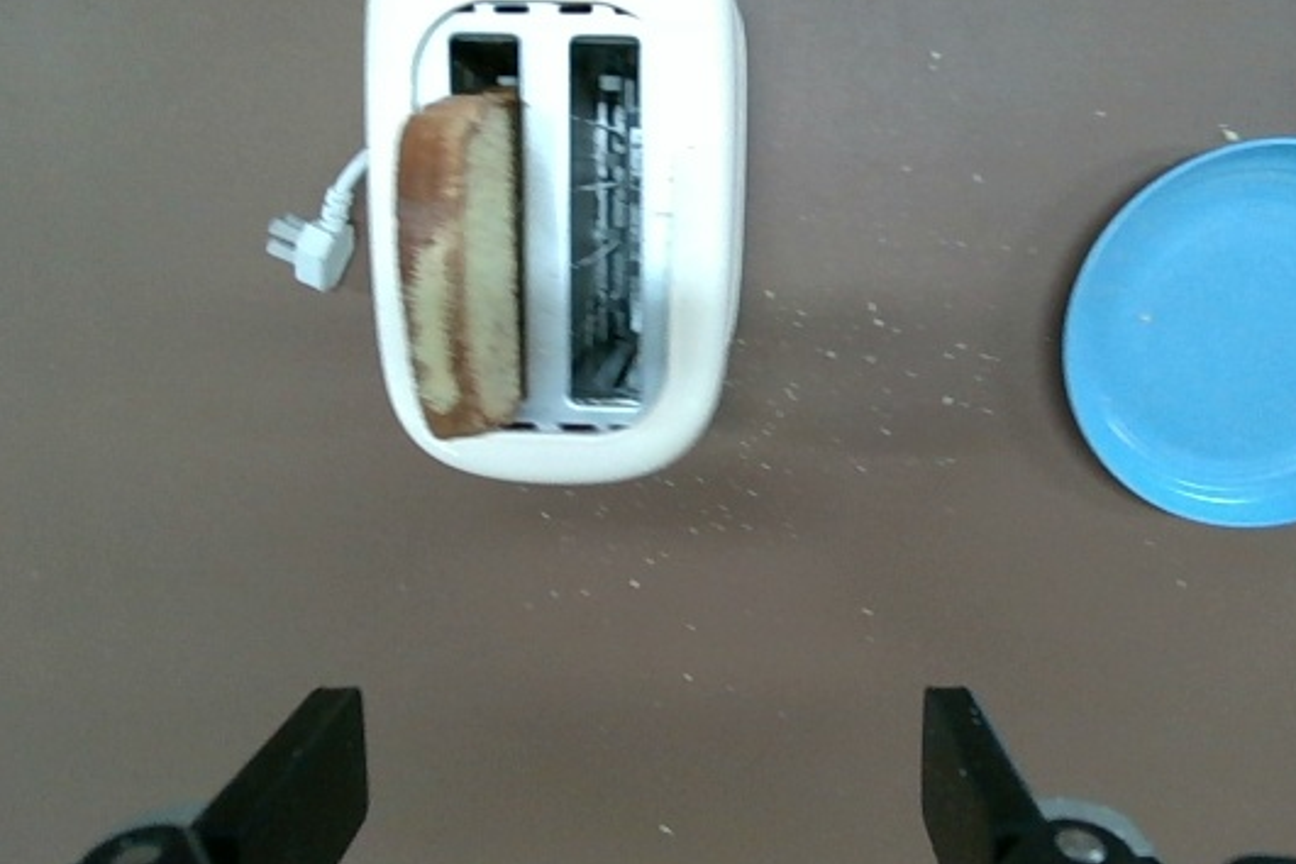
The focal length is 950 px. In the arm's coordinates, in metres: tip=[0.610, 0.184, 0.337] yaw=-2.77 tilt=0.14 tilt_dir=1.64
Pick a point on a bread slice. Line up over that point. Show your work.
Bread slice: pixel (457, 203)
Where the gripper would land: (698, 411)
Error right in the image ≈ -0.060 m
Error up in the image ≈ 0.081 m
Image right, in the arm's axes = (cos(yaw), sin(yaw)) = (cos(-2.77), sin(-2.77)) = (-0.932, -0.363)
Image up, in the arm's axes = (-sin(yaw), cos(yaw)) = (0.363, -0.932)
Move = error right × image right + error up × image up = -0.060 × (-0.932, -0.363) + 0.081 × (0.363, -0.932) = (0.085, -0.054) m
New position = tip + move = (0.610, 0.184) + (0.085, -0.054) = (0.695, 0.130) m
Distance to move = √(0.085² + (-0.054)²) = 0.101 m
Lined up already (within 0.02 m)? 0.101 ≥ 0.02, so no
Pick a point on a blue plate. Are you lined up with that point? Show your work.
Blue plate: pixel (1270, 313)
Where the gripper would land: (698, 411)
Error right in the image ≈ 0.288 m
Error up in the image ≈ 0.005 m
Image right, in the arm's axes = (cos(yaw), sin(yaw)) = (cos(-2.77), sin(-2.77)) = (-0.932, -0.363)
Image up, in the arm's axes = (-sin(yaw), cos(yaw)) = (0.363, -0.932)
Move = error right × image right + error up × image up = 0.288 × (-0.932, -0.363) + 0.005 × (0.363, -0.932) = (-0.267, -0.109) m
New position = tip + move = (0.610, 0.184) + (-0.267, -0.109) = (0.343, 0.075) m
Distance to move = √((-0.267)² + (-0.109)²) = 0.288 m
Lined up (within 0.02 m)? 0.288 ≥ 0.02, so no
